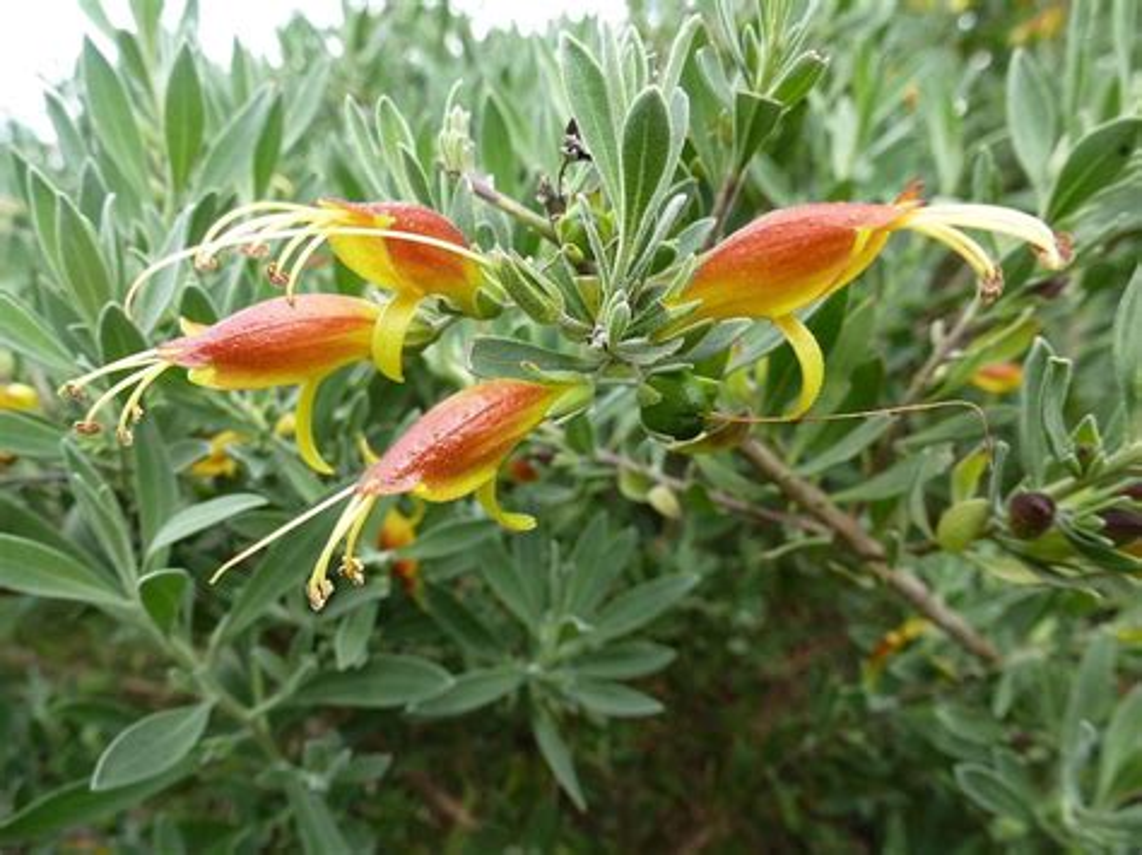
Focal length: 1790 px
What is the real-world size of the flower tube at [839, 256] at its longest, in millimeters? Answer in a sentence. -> In real life, the flower tube at [839, 256] is about 39 mm long.
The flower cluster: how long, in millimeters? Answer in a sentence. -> Measured end to end, the flower cluster is approximately 105 mm.
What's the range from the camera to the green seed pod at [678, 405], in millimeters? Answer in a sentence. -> In this image, the depth of the green seed pod at [678, 405] is roughly 189 mm.
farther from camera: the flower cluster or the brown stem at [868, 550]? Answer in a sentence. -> Seen from the camera, of the flower cluster and the brown stem at [868, 550] the further one is the brown stem.
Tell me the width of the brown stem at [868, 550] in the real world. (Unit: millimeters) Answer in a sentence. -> The width across the brown stem at [868, 550] works out to 3 mm.
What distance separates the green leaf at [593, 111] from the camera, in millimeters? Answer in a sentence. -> The camera depth at the green leaf at [593, 111] is 184 mm.
